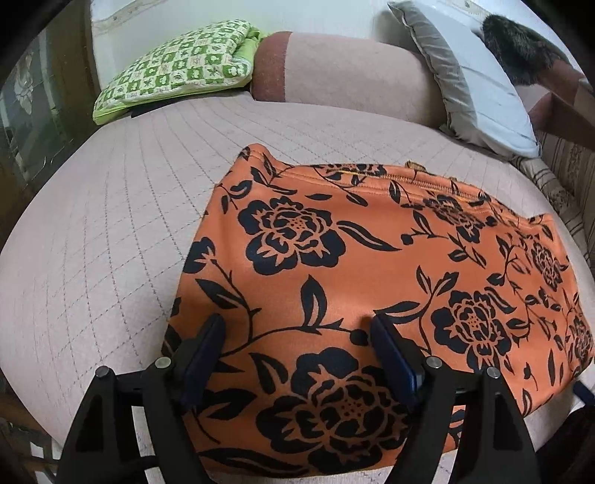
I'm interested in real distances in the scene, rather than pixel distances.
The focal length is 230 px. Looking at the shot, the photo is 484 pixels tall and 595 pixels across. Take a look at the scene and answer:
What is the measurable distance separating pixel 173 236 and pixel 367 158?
10.46 inches

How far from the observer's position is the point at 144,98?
0.419 m

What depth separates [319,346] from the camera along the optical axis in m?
0.113

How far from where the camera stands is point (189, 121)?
1.225 feet

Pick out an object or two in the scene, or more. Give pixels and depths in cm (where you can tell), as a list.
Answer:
- pink quilted cover [93, 242]
- grey-and-white pillow [479, 82]
- green checked cushion [175, 67]
- pink bolster [345, 75]: 45.1 cm

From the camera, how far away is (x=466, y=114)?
35.4cm

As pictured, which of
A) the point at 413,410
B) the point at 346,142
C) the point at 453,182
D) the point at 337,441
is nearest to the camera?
the point at 413,410

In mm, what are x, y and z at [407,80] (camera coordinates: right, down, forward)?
(296, -461, 430)

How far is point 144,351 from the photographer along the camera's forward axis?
0.123m

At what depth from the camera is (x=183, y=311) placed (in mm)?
121

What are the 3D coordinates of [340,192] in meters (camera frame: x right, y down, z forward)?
(0.040, -0.054, 0.201)

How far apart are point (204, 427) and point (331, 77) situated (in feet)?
2.198

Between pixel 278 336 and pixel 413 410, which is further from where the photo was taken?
pixel 278 336

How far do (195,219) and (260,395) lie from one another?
16.9 centimetres

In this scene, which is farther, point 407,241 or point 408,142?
point 408,142

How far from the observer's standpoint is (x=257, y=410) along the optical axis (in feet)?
0.305

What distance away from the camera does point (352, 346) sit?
113 millimetres

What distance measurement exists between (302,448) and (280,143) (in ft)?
1.115
